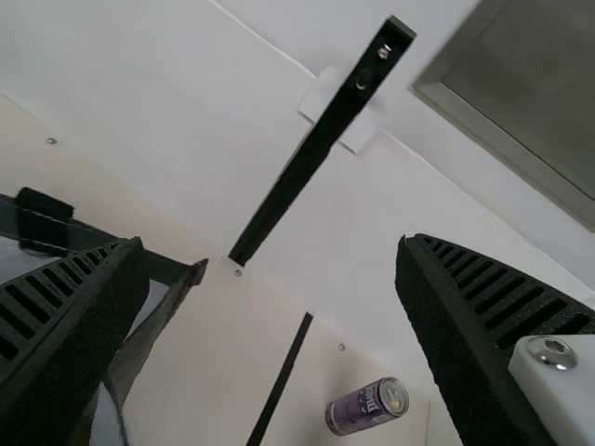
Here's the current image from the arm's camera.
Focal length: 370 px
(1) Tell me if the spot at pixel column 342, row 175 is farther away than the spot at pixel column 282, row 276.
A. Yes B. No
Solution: B
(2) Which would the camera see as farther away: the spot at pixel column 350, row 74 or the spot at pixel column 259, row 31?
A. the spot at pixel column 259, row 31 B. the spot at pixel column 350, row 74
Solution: A
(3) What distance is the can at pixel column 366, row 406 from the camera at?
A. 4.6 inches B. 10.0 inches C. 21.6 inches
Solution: C
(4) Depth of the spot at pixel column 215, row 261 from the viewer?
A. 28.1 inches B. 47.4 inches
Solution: A
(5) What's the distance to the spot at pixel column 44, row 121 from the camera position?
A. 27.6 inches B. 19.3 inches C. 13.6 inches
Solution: A
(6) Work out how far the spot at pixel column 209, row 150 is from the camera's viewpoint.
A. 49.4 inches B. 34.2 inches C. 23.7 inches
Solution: C
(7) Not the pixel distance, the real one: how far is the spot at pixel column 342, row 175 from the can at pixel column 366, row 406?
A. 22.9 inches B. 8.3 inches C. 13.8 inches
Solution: C
